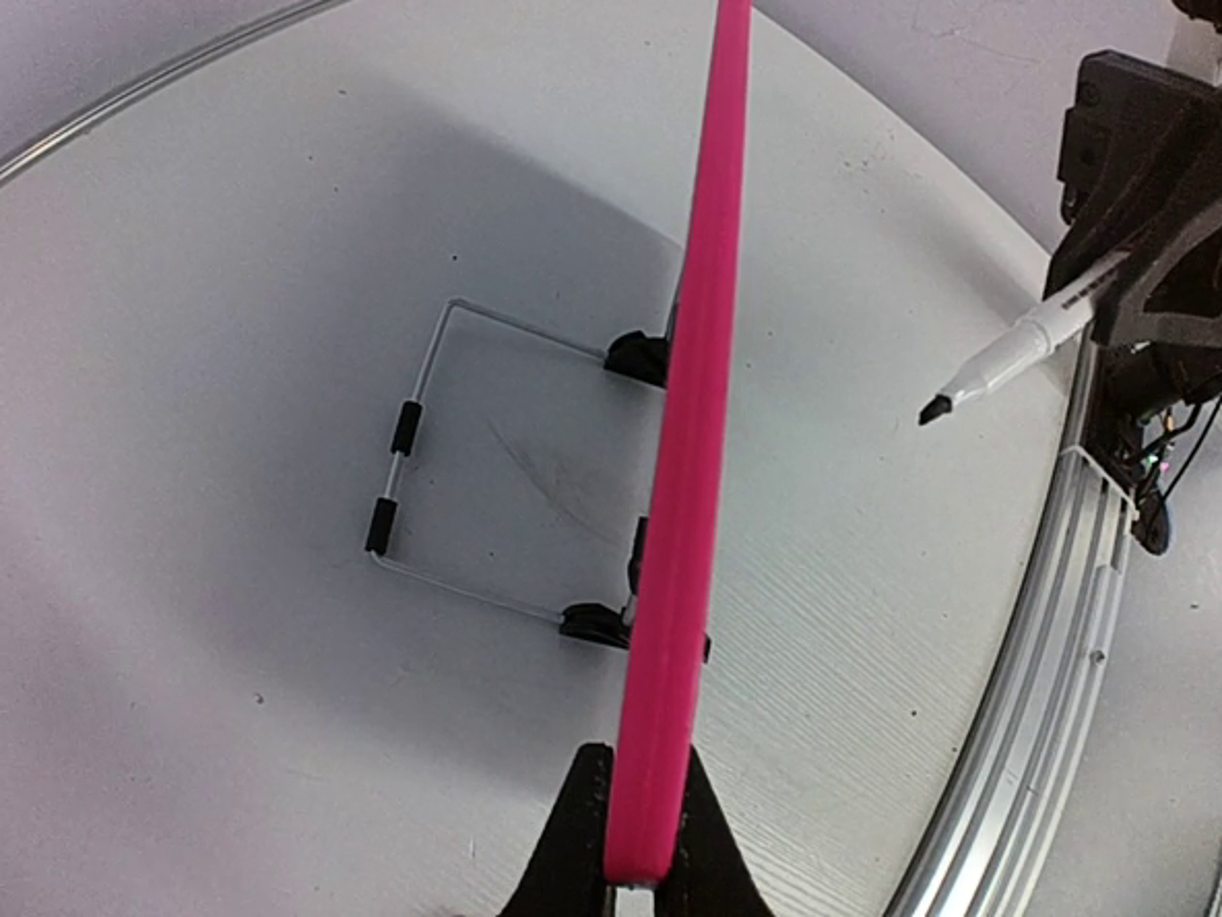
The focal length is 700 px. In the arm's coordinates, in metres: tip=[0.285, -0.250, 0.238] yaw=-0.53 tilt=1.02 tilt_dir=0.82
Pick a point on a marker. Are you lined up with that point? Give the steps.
Marker: at (1062, 317)
Going straight down, the gripper lands at: (471, 772)
Error right in the image ≈ 0.078 m
Error up in the image ≈ 0.077 m
Image right, in the arm's axes = (cos(yaw), sin(yaw)) = (cos(-0.53), sin(-0.53)) = (0.863, -0.506)
Image up, in the arm's axes = (-sin(yaw), cos(yaw)) = (0.506, 0.863)
Move = error right * image right + error up * image up = 0.078 * (0.863, -0.506) + 0.077 * (0.506, 0.863) = (0.106, 0.027) m
Goal = tip + move = (0.285, -0.250) + (0.106, 0.027) = (0.391, -0.223) m
Distance to move = sqrt(0.106^2 + 0.027^2) = 0.109 m
Lined up (within 0.02 m)? 0.109 >= 0.02, so no
